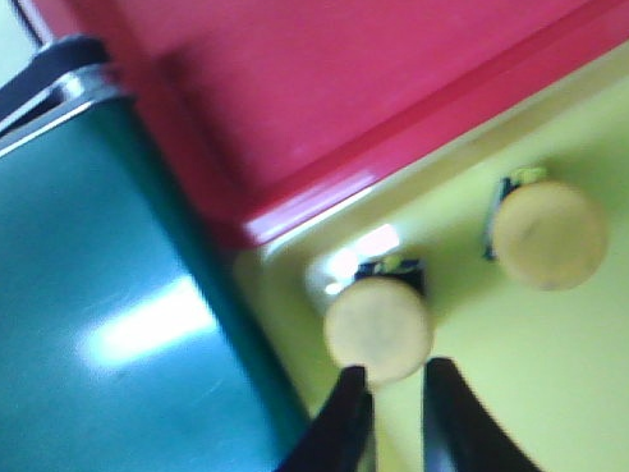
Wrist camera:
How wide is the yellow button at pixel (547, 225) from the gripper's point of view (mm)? Roughly 38 mm.
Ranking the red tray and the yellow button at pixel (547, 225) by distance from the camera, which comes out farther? The red tray, I'd say.
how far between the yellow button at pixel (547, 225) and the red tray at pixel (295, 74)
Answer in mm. Roughly 142 mm in a straight line.
